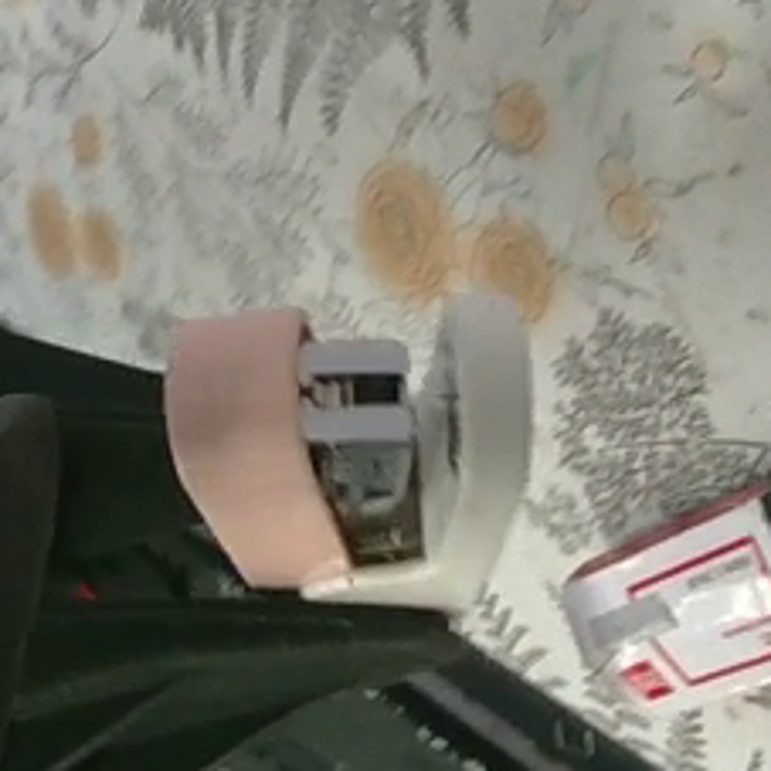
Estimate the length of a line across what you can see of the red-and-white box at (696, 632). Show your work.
True size ≈ 4.0 cm
Opposite edges: (657, 527), (720, 696)
Size in the image = √((720 − 657)² + (696 − 527)²) = 180 px
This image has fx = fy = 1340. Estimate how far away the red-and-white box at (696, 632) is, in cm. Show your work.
Distance = focal length × true size ÷ size in the image = 1340 × 4.0 ÷ 180 = 29.8 cm
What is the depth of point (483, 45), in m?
0.33
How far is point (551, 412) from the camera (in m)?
0.34
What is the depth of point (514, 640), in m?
0.37
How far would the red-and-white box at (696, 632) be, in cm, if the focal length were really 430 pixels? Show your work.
Distance = focal length × true size ÷ size in the image = 430 × 4.0 ÷ 180 = 9.6 cm
